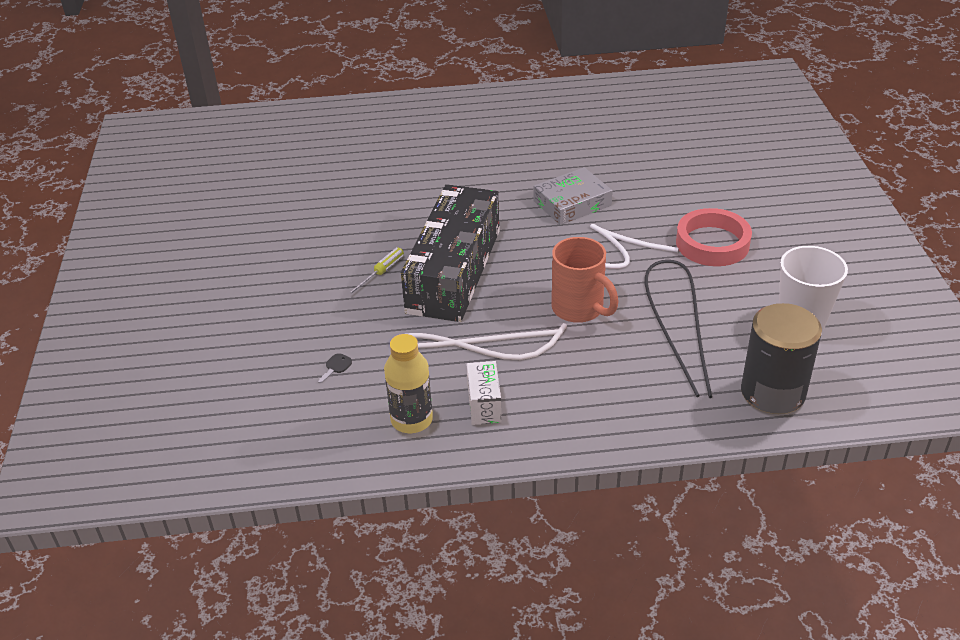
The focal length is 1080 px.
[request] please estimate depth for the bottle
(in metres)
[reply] about 1.18 metres
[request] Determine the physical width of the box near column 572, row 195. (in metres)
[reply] about 0.09 metres
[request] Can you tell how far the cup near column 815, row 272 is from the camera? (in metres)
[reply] about 1.31 metres
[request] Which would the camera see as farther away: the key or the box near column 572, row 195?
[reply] the box
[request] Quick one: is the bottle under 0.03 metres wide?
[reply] no
